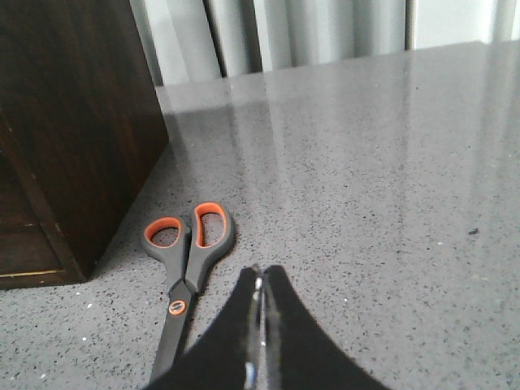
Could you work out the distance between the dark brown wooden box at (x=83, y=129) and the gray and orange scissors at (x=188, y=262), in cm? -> Roughly 13.4 cm.
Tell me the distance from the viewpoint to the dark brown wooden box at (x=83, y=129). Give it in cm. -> 31.5 cm, roughly.
